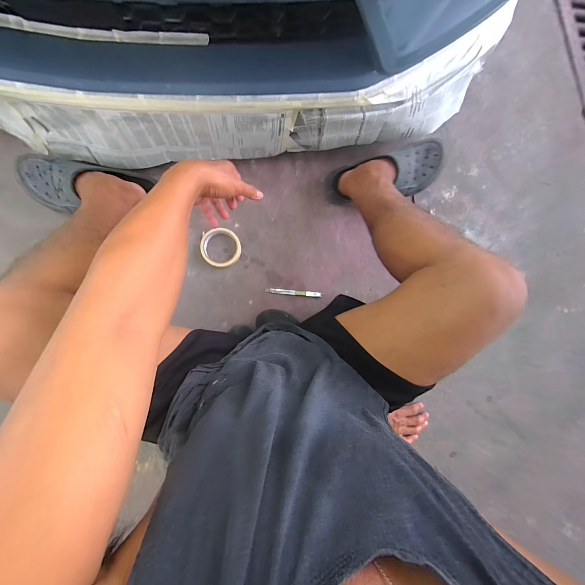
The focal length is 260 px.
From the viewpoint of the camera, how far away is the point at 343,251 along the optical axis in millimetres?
667

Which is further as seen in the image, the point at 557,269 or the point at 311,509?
the point at 557,269

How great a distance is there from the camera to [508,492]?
69.3 centimetres

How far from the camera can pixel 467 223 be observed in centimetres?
73.2

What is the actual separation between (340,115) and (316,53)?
0.110 meters

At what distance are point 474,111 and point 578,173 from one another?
1.302 ft

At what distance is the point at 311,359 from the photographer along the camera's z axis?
415mm

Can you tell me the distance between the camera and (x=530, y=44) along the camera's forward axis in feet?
2.611

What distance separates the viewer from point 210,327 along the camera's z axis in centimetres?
62.0

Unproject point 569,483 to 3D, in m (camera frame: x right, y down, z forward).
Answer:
(0.762, 0.526, 0.713)

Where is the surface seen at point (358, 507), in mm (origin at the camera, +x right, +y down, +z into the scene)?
(46, 152, 184)

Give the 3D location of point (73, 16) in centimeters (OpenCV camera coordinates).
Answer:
(-34.5, -43.4, 40.8)

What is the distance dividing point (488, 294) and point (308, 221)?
0.449m

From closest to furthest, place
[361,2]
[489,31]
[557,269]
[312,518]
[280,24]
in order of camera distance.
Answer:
[312,518]
[361,2]
[280,24]
[489,31]
[557,269]

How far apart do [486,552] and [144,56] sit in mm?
759

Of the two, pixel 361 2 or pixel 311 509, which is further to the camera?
pixel 361 2

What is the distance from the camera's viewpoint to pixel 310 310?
2.116ft

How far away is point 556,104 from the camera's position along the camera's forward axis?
0.790 m

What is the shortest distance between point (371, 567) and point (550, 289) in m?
0.931

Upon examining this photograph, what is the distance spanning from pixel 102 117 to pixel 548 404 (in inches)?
49.90

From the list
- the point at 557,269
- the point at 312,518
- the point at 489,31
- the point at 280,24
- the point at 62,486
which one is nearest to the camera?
the point at 62,486

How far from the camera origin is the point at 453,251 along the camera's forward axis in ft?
1.237
